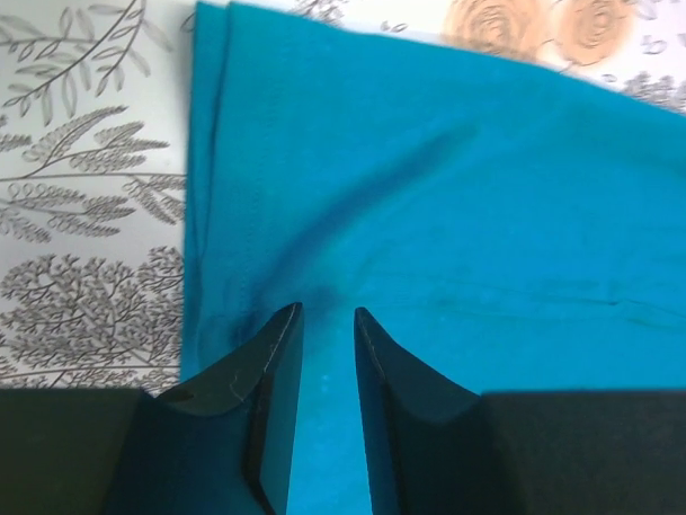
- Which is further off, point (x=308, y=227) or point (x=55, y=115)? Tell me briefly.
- Point (x=308, y=227), it's more distant.
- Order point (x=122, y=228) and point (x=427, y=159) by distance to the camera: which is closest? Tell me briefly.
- Point (x=122, y=228) is closer to the camera.
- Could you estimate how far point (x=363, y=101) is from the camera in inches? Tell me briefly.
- It's roughly 5 inches from the lens.
